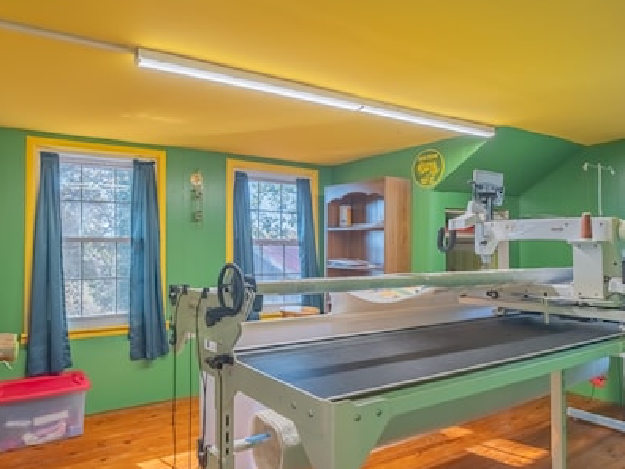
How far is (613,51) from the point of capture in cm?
243

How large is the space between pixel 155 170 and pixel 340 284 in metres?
2.90

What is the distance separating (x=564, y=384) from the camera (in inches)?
97.6

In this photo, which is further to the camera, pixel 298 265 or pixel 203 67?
pixel 298 265

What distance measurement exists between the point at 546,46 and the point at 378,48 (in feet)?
2.60

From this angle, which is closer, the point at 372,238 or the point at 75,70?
the point at 75,70

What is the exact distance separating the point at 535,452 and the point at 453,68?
8.52 ft

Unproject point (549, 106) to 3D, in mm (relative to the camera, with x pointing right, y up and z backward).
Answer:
(1607, 870, -3375)

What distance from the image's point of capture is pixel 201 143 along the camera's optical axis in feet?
13.5

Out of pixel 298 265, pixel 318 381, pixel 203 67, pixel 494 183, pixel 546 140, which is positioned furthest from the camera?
pixel 298 265

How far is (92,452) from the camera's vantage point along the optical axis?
3.04 m

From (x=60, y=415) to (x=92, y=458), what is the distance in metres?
0.48

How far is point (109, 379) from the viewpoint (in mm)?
3796

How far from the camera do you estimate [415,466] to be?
121 inches

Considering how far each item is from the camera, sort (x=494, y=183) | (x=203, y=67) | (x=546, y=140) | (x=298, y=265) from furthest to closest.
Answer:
1. (x=298, y=265)
2. (x=546, y=140)
3. (x=494, y=183)
4. (x=203, y=67)

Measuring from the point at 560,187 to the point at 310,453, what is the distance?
433cm

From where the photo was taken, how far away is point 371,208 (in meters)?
5.01

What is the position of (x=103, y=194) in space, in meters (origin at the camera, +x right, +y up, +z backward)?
(-1.85, 0.36, -3.98)

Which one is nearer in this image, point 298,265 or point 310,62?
point 310,62

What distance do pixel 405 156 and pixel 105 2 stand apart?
338cm

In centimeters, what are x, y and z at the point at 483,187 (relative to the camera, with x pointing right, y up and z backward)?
(103, 29, -298)

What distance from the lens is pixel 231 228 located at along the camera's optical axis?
179 inches

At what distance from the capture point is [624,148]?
434 centimetres
